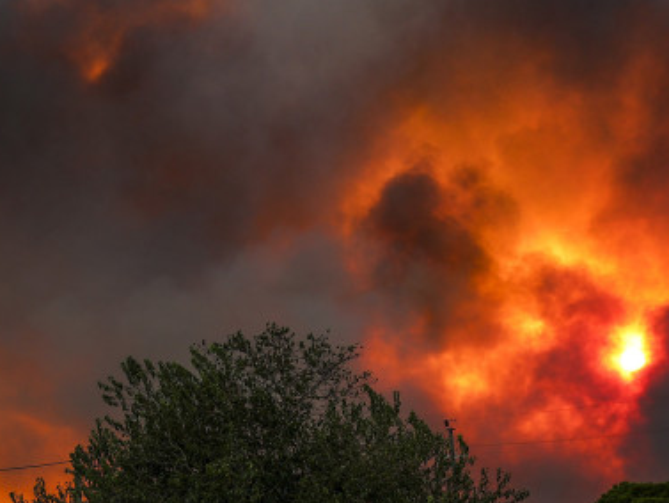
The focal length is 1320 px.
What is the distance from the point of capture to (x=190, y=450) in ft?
113

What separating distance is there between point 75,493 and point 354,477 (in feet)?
25.6

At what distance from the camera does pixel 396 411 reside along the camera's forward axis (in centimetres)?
3681

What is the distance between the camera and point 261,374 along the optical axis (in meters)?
35.8

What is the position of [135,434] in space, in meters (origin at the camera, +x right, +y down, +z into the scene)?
(-5.35, 4.97, 35.34)

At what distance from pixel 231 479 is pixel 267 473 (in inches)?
51.6

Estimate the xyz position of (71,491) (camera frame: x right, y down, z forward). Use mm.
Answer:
(-7275, 6706, 36164)

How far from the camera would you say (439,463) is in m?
37.0

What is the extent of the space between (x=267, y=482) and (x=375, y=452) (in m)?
3.13

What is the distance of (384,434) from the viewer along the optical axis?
3621 centimetres

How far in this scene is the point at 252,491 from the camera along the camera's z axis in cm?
3315

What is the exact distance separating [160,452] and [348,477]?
4976mm

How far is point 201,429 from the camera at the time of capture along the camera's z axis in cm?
3507

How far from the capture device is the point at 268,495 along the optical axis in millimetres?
34232

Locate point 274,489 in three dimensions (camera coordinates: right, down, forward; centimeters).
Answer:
(-157, 620, 3438)

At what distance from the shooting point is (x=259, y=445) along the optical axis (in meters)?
35.4
